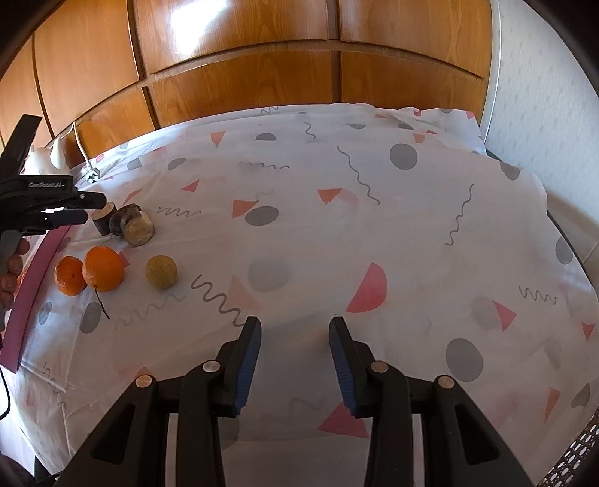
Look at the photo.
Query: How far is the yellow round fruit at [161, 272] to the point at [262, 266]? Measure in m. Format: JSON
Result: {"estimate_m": 0.074}
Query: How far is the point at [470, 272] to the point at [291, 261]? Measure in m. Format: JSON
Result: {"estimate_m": 0.143}
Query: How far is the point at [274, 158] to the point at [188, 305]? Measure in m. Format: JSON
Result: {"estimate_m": 0.207}
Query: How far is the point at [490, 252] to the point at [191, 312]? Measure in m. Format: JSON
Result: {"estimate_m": 0.250}
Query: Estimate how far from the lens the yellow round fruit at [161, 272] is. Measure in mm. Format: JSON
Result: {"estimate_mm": 144}
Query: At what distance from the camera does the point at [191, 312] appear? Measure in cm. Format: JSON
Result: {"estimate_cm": 14.1}
